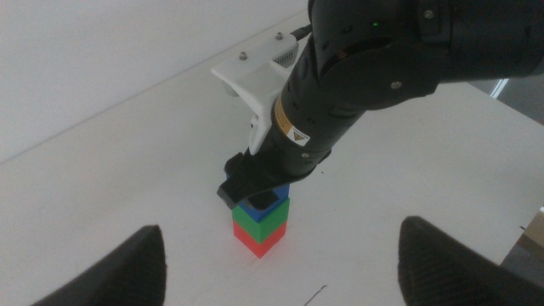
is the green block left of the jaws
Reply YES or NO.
YES
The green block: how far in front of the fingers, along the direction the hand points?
27.5 cm
